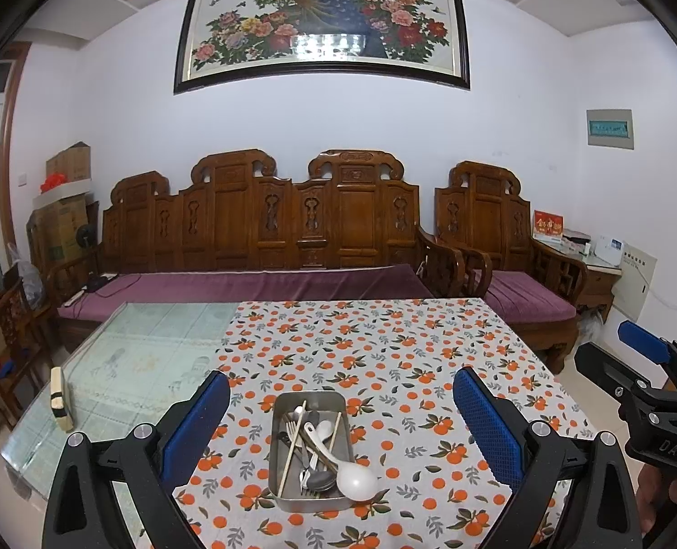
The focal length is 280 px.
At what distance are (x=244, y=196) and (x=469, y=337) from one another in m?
1.322

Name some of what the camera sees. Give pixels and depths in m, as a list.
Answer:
- metal tray (310, 452): 0.374 m
- long wooden bench (261, 239): 1.491 m
- fork (290, 431): 0.404 m
- big white spoon (356, 481): 0.283 m
- worktop (388, 348): 0.663 m

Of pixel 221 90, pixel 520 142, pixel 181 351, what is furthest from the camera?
pixel 520 142

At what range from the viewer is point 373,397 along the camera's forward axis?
1.672 ft

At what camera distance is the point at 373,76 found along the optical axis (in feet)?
4.239

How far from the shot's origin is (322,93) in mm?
1328

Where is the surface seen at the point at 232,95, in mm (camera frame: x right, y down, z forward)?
(-617, -1065, 1302)

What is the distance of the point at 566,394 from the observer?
444mm

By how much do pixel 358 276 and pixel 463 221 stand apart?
0.728 meters

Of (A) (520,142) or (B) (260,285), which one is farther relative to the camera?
(A) (520,142)

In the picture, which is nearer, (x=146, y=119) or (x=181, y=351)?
(x=181, y=351)

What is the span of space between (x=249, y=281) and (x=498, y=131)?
1733 mm

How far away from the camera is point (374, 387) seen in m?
0.537

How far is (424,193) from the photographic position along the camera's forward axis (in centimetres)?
152.3

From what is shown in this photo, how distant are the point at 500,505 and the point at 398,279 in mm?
1137

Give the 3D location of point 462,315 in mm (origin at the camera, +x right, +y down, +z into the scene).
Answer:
(394, 126, 814)

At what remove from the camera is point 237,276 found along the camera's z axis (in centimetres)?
139.5

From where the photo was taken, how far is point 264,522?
25.9cm
